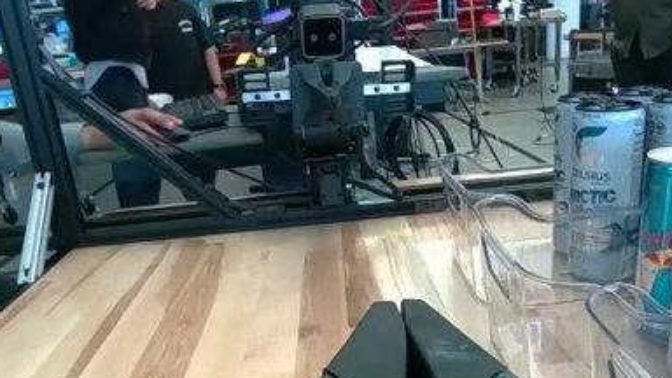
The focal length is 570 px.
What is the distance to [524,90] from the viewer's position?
17.396 ft

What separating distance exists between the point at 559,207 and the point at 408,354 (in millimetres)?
532

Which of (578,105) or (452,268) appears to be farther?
(452,268)

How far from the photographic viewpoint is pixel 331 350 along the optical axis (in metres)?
0.453

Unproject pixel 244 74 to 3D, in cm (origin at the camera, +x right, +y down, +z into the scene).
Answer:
(-9.3, -11.6, 59.2)

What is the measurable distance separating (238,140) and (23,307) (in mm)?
581

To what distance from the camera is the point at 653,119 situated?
0.483 m

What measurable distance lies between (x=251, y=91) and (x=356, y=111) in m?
0.117

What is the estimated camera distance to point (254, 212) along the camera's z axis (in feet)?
2.546

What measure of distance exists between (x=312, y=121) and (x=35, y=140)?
38.7 cm

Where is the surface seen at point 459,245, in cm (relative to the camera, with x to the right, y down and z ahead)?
(13.9, 6.5, 64.2)

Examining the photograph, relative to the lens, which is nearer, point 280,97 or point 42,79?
point 280,97

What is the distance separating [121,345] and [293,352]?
0.161 m

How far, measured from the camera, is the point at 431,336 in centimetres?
8.6

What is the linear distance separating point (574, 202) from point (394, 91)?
234 mm

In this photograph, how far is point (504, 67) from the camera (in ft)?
17.432

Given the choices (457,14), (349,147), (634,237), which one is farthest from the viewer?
(457,14)

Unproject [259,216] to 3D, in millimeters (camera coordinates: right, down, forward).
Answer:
(-103, 37, 774)

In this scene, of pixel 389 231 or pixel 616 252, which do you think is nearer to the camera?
pixel 616 252

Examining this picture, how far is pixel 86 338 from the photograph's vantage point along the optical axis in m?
0.515

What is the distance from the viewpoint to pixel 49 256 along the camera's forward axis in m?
0.751

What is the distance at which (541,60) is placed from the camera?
16.941 feet

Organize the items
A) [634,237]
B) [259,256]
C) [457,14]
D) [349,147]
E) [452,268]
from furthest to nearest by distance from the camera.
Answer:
[457,14] → [349,147] → [259,256] → [452,268] → [634,237]
